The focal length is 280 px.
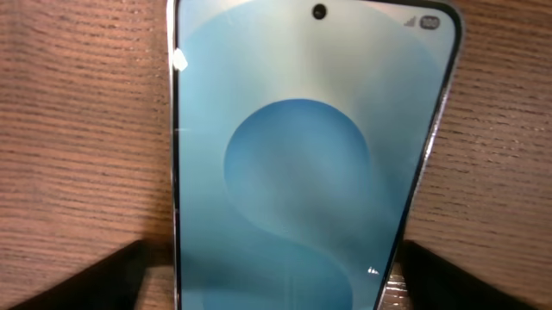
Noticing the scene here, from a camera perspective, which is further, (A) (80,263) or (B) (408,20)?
(A) (80,263)

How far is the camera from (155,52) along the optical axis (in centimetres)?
7.6

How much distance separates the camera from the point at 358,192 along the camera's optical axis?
0.276 ft

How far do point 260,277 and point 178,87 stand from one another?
0.07m

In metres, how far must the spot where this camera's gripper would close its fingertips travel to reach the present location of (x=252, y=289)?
0.01

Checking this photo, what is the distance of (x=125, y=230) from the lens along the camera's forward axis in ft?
0.31

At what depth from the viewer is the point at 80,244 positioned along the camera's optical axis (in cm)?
9.7

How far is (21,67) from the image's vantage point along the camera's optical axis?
7.7 cm

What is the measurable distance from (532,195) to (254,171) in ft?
0.30

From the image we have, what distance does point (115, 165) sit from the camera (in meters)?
0.09

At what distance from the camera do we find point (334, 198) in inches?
3.30

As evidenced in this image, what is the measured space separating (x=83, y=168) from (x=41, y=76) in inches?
1.12

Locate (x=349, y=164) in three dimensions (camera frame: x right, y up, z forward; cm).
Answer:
(2.1, -0.3, 8.1)

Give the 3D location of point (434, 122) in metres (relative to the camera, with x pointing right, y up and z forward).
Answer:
(0.047, 0.010, 0.082)

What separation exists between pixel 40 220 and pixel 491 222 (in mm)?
153

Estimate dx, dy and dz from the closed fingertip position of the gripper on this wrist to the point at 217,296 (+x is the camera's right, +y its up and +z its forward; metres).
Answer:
(-0.020, -0.017, 0.004)

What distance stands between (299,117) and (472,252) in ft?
0.27

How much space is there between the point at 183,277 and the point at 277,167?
0.175 ft

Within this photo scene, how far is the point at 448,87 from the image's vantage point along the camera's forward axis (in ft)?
0.26

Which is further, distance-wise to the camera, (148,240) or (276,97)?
(148,240)

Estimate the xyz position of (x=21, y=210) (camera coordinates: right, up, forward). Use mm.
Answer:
(-85, -18, 92)

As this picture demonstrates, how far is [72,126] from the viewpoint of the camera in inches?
3.25

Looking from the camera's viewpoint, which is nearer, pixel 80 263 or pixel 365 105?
pixel 365 105

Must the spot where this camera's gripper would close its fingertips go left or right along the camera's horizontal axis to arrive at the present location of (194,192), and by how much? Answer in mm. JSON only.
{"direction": "left", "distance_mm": 24}
